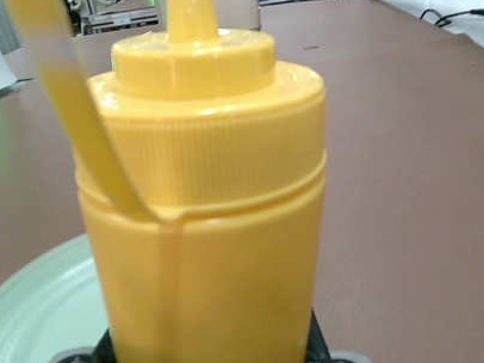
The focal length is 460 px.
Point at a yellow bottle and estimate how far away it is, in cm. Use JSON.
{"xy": [213, 124], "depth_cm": 7.3}
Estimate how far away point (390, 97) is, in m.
0.635
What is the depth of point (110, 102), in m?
0.078
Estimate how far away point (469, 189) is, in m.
0.401
